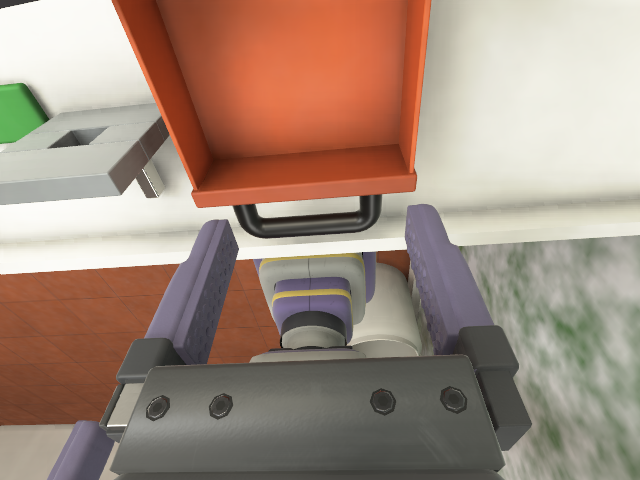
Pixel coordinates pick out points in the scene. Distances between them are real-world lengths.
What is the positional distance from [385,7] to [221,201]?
0.479 ft

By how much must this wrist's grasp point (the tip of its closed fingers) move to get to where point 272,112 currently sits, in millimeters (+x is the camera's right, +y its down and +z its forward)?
(-31, -79, 84)

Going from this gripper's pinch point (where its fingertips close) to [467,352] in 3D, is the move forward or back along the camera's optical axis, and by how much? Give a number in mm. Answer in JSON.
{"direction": "back", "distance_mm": 54}

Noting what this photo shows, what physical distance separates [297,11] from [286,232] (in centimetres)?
13.5

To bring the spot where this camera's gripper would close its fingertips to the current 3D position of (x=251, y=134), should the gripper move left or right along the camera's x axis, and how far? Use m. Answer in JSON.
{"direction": "left", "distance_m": 0.047}

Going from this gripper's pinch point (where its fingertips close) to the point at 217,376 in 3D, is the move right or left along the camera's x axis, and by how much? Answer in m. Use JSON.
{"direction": "left", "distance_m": 0.021}

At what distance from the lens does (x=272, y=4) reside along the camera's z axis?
0.175 meters

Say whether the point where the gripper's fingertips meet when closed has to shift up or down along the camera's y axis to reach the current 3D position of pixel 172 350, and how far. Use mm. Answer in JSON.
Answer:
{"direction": "down", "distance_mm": 34}

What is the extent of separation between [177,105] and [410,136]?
13.7cm

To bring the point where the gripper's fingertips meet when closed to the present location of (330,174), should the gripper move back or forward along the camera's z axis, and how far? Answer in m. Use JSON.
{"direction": "forward", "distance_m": 0.077}

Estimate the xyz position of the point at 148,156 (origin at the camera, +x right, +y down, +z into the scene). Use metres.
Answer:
(-0.104, -0.051, 0.197)

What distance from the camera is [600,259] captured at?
1.310 ft

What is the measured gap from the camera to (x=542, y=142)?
0.829 feet

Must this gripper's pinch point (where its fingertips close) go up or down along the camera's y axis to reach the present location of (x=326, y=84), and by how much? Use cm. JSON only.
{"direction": "up", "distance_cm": 9.2}

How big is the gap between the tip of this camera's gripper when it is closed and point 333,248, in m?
0.163

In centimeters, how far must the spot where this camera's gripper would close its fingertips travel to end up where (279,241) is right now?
16.8

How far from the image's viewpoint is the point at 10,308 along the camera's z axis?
1.701 metres

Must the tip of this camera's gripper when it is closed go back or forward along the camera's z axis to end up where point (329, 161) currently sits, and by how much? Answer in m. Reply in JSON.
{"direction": "forward", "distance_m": 0.089}

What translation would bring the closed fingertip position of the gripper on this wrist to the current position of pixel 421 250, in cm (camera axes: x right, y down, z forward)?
(3.3, 0.8, -2.6)

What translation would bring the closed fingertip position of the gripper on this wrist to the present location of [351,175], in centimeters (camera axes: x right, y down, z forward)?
(2.1, -3.6, 7.3)
